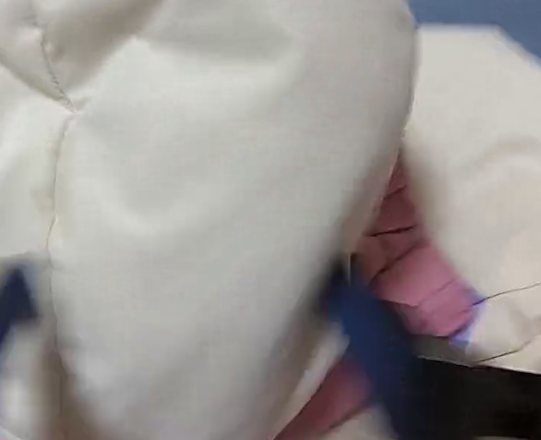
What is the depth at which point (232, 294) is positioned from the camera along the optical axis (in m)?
0.11

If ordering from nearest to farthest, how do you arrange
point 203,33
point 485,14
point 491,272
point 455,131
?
point 203,33, point 491,272, point 455,131, point 485,14

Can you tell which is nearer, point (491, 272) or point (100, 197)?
point (100, 197)

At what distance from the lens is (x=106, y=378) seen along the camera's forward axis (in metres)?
0.12

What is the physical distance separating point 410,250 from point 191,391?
0.12 metres

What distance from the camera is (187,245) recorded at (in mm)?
107

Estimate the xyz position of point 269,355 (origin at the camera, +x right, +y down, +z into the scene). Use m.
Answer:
(0.001, 0.035, 0.116)

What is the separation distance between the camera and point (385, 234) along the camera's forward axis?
7.99 inches

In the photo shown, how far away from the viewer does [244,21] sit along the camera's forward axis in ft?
0.32

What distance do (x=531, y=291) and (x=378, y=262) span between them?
0.07 m

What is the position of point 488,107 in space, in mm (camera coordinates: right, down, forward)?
(118, -54, 223)

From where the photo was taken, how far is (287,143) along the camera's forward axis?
10.4 centimetres

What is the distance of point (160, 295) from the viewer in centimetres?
10.9

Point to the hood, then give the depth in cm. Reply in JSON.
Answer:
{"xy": [185, 174], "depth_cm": 10.5}

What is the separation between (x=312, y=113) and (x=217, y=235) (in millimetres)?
35

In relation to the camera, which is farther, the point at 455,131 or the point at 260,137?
the point at 455,131

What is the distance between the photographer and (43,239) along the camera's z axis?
112 mm

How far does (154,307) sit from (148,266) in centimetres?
1.0
